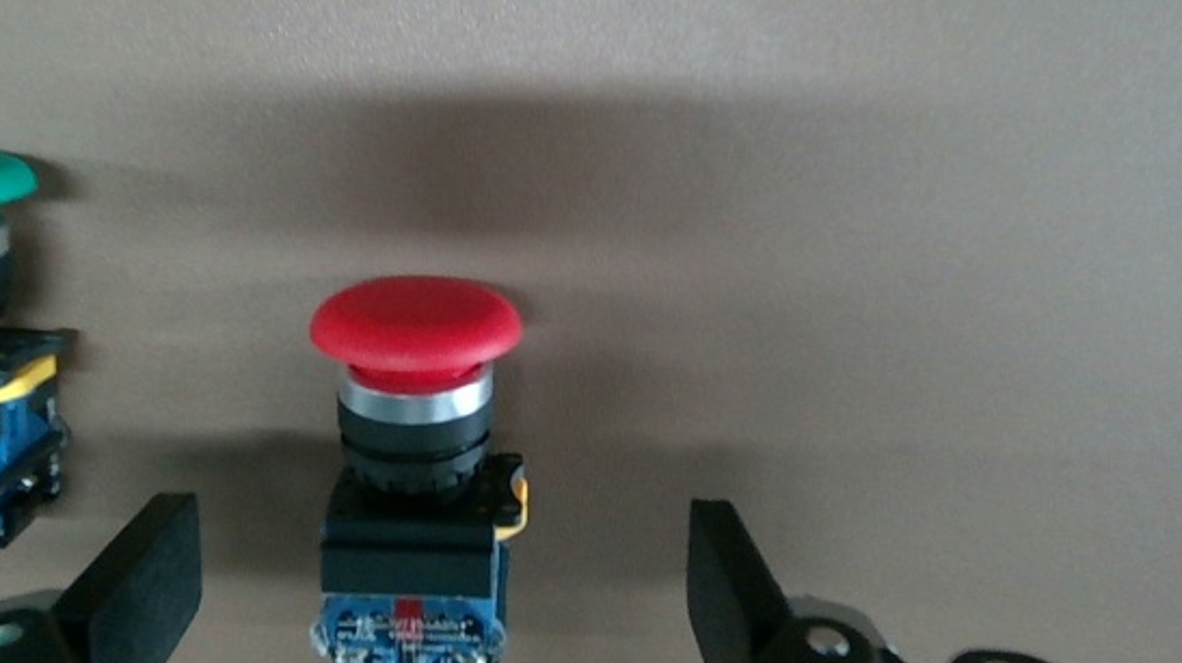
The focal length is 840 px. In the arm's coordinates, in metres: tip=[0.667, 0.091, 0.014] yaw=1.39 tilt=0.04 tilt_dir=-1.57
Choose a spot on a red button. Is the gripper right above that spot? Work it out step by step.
Red button: pixel (418, 409)
Spot straight below the gripper: (451, 521)
Gap right in the picture ≈ -0.005 m
Gap up in the picture ≈ 0.028 m
Picture right, in the arm's axes = (cos(yaw), sin(yaw)) = (cos(1.39), sin(1.39)) = (0.180, 0.984)
Picture up, in the arm's axes = (-sin(yaw), cos(yaw)) = (-0.984, 0.180)
Move = gap right * picture right + gap up * picture up = -0.005 * (0.180, 0.984) + 0.028 * (-0.984, 0.180) = (-0.028, 0.000) m
New position = tip + move = (0.667, 0.091) + (-0.028, 0.000) = (0.639, 0.091) m
Distance to move = sqrt((-0.028)^2 + 0.000^2) = 0.028 m
Lined up (within 0.02 m)? 0.028 >= 0.02, so no
